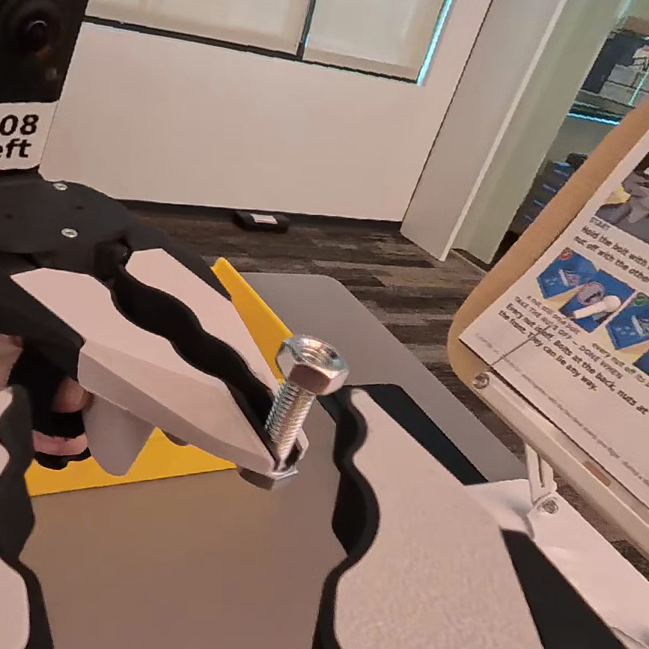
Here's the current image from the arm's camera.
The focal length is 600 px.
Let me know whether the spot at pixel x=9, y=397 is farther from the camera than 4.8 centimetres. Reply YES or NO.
YES.

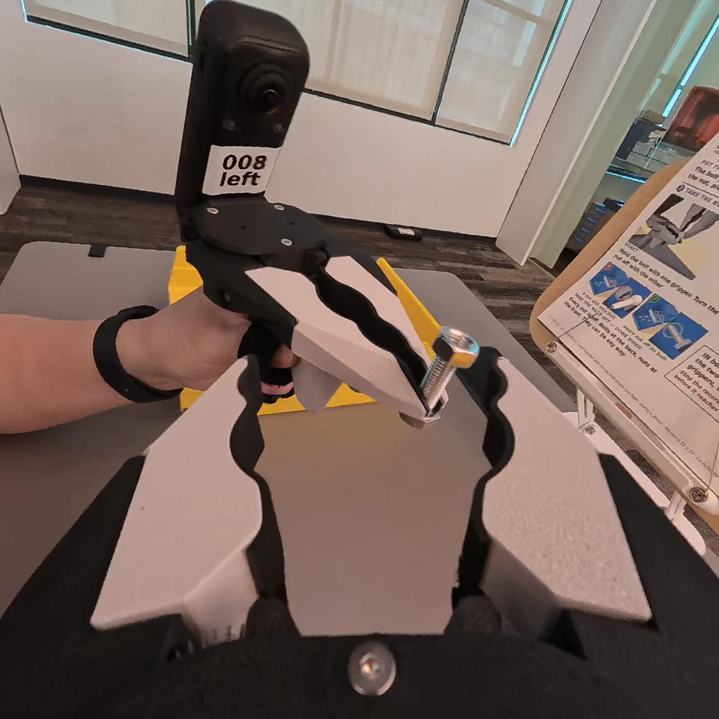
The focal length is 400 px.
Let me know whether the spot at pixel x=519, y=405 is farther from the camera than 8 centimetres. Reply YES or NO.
YES.

